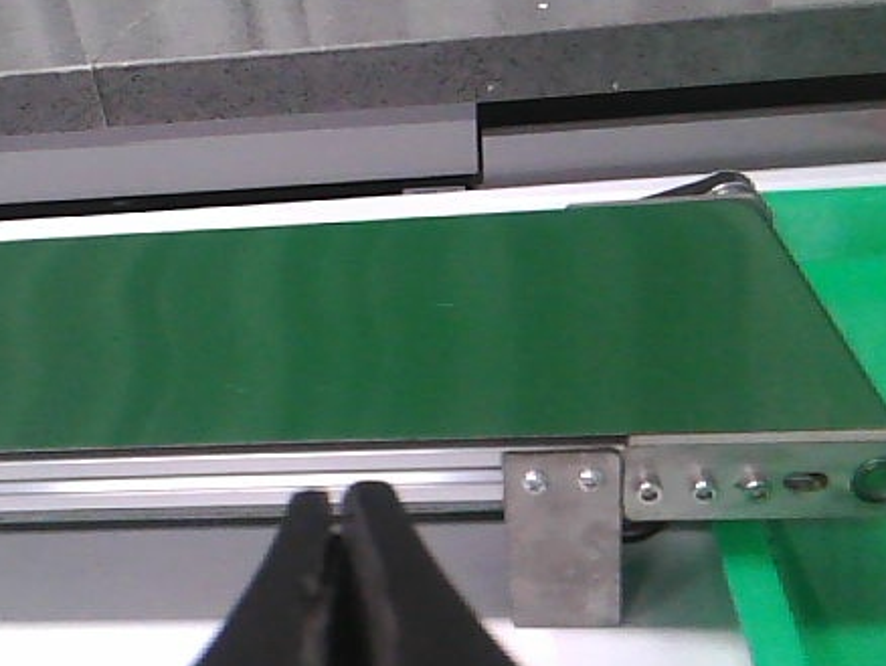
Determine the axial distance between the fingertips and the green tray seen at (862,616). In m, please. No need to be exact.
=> 0.15 meters.
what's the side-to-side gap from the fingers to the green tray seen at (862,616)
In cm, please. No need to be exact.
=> 16 centimeters right.
